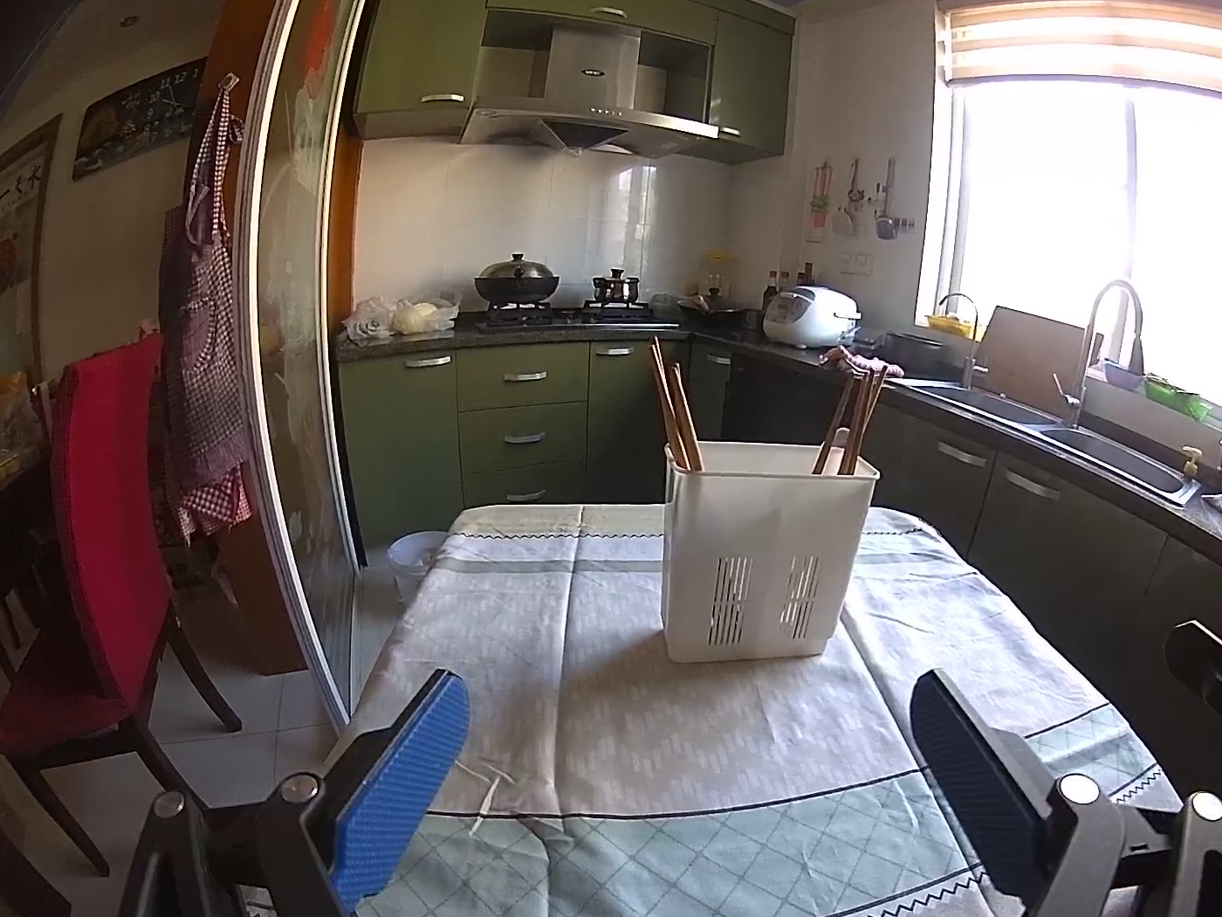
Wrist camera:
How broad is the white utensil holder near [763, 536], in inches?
Approximately 5.4 in.
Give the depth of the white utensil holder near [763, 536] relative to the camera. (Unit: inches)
Approximately 14.0 in.
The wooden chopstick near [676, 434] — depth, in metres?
Approximately 0.338 m.
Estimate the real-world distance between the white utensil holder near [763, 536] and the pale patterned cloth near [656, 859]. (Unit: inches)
Approximately 8.4 in.
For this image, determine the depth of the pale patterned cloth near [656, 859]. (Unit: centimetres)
Approximately 24.9 cm.
